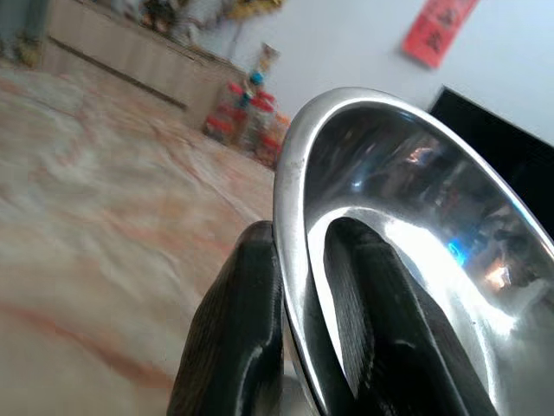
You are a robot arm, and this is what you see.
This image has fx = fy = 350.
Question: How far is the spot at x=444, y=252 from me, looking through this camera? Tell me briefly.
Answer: Estimated at 18.4cm.

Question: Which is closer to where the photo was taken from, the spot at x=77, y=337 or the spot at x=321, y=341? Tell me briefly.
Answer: Pretty sure it's the spot at x=321, y=341.

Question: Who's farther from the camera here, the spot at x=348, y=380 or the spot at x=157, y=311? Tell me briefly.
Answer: Farther: the spot at x=157, y=311

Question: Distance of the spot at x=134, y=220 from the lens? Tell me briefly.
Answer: Estimated at 43.8cm.

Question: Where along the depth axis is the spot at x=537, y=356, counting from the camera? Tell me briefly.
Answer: Close to 15.9cm.

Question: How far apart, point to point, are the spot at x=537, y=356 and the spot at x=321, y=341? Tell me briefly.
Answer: Just about 14.3cm.

